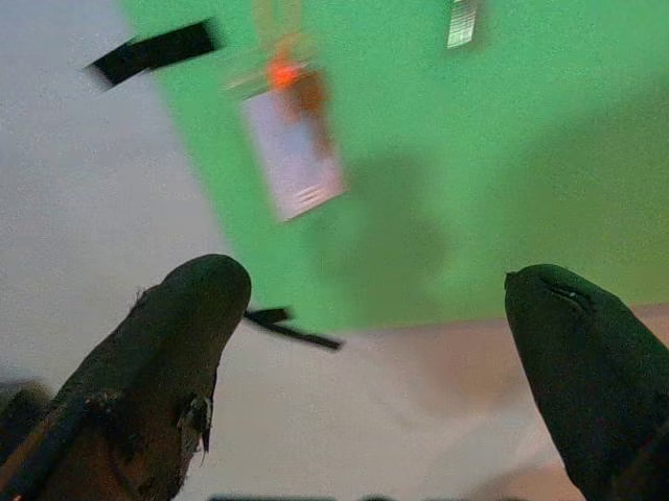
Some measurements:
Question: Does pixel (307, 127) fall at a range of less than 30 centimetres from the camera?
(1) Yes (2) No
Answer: (1) Yes

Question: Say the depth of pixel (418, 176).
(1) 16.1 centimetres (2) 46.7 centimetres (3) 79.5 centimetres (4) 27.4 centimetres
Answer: (4) 27.4 centimetres

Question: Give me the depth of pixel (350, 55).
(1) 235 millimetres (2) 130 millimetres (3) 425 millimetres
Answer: (1) 235 millimetres

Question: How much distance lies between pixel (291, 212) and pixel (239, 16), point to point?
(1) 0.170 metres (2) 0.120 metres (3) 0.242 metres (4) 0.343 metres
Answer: (2) 0.120 metres

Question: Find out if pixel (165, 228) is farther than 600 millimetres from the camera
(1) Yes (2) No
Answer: (2) No

